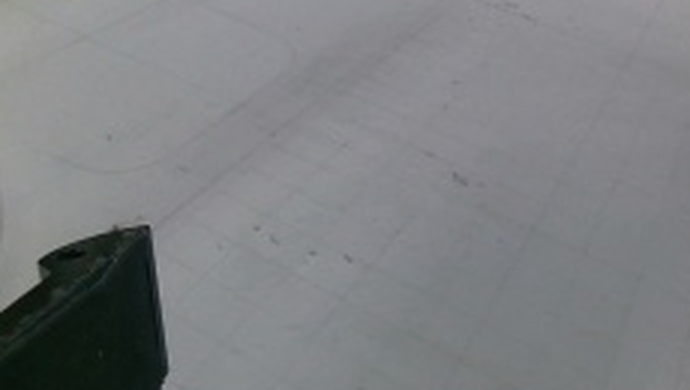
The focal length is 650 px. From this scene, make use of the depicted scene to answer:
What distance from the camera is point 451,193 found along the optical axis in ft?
0.949

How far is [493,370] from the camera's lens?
0.218 meters

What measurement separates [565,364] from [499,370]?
25mm

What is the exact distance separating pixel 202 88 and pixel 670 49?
31.6 centimetres

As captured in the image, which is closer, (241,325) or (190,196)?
(241,325)

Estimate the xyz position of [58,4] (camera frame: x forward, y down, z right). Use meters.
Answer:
(0.382, -0.106, -0.159)

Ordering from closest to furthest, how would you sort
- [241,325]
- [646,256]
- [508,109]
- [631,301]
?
[241,325], [631,301], [646,256], [508,109]

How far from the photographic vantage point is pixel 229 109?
322mm

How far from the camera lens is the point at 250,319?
225 mm

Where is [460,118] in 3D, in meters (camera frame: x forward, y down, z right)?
(0.339, -0.040, 0.061)

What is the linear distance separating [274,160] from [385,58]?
119 millimetres

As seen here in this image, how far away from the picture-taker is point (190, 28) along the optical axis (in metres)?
0.379

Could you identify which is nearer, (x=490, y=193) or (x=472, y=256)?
(x=472, y=256)

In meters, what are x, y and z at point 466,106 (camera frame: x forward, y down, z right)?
(0.348, -0.048, 0.066)

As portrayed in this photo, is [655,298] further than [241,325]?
Yes

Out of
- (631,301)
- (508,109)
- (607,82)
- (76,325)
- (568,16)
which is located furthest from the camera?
(568,16)

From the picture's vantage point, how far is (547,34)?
0.428m

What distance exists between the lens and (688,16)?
1.596 ft

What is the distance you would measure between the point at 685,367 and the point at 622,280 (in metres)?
0.044

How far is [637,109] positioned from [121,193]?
0.924ft

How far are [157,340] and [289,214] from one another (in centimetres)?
17.5

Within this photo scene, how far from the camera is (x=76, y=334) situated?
72 mm

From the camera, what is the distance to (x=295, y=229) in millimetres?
261
